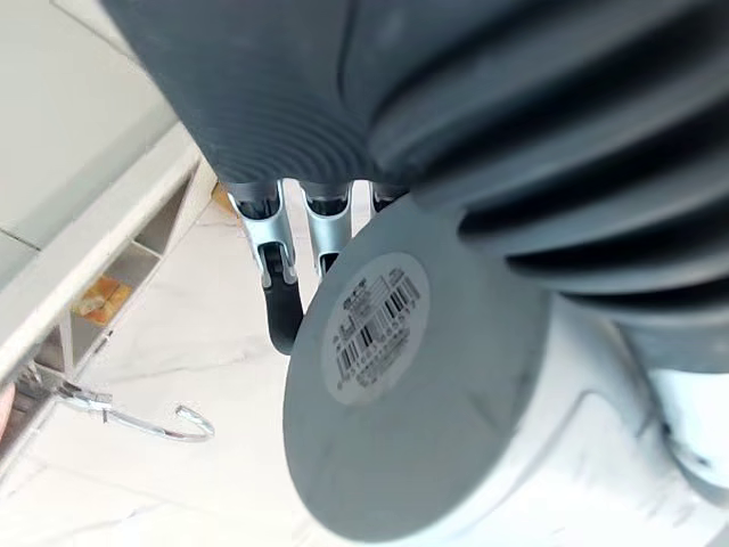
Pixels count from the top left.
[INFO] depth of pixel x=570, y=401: 2.4 inches
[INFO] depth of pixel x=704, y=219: 2.0 inches
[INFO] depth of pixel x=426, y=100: 2.3 inches
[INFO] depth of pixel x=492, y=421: 2.5 inches
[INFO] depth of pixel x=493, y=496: 2.4 inches
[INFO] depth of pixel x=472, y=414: 2.6 inches
